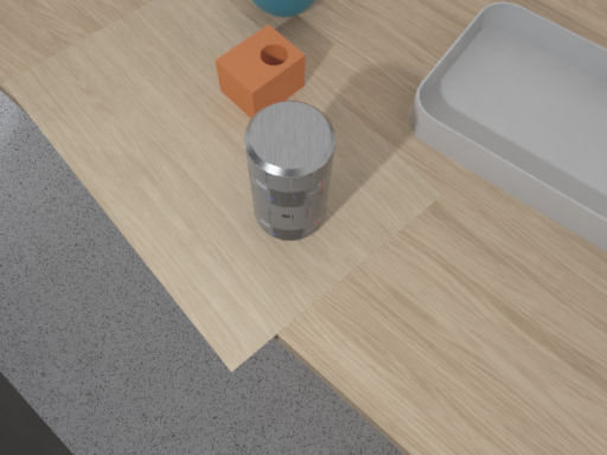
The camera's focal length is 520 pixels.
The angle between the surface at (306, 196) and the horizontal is 90 deg.
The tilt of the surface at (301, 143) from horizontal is 0 deg.
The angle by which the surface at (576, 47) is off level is 90 deg.
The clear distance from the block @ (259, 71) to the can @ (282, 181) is 7 centimeters.
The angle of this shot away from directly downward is 25 deg.
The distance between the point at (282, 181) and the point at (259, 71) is 17 centimeters.
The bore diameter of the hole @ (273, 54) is 3 centimeters.
